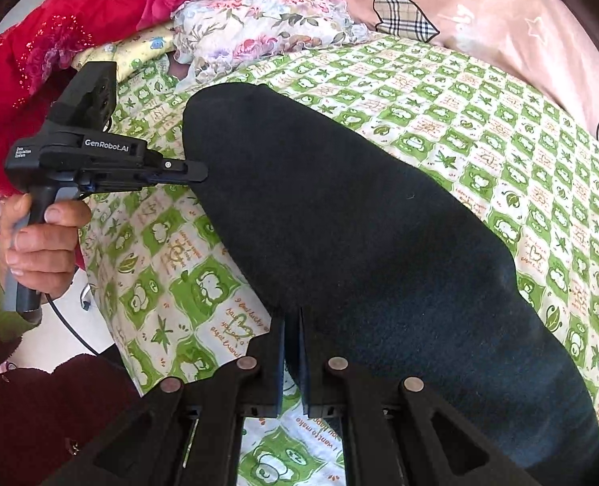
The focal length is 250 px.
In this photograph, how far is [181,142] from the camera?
28.6 cm

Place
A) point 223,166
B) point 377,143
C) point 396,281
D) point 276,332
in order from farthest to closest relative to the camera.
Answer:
point 377,143, point 223,166, point 396,281, point 276,332

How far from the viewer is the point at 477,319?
0.321 ft

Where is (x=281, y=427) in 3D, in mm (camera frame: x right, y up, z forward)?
(-9, -106, 112)

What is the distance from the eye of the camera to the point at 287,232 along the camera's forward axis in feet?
0.50

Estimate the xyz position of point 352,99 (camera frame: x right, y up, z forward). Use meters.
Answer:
(0.073, 0.195, 0.287)

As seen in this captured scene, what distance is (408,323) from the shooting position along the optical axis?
0.11 meters

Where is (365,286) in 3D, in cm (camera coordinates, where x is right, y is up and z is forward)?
(3.5, -2.3, 12.4)

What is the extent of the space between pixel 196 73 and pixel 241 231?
1.440ft

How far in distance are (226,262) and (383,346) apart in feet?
0.39

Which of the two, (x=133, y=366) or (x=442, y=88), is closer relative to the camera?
(x=133, y=366)

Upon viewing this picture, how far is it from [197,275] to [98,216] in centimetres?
21.3

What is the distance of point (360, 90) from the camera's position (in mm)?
296

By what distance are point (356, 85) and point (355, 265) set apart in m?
0.30

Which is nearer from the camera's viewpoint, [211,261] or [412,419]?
[412,419]

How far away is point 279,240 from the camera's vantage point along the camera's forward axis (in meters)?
0.15

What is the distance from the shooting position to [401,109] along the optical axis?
26.0 centimetres

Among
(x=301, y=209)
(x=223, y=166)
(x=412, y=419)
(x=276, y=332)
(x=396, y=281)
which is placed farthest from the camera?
(x=223, y=166)

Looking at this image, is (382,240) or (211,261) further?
(211,261)

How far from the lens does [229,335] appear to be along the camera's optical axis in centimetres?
14.3

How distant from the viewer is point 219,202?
179 millimetres

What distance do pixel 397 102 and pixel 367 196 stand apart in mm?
217

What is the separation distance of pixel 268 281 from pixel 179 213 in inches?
4.75
